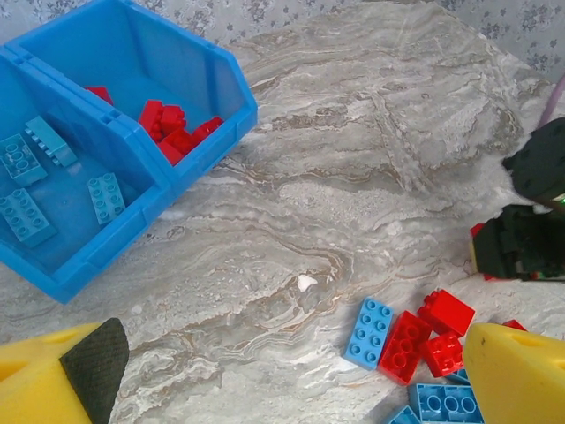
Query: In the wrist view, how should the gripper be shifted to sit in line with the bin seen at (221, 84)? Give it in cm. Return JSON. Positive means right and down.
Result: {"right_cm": -8.8, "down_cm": -3.0}
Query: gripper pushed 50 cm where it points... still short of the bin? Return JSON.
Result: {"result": false}
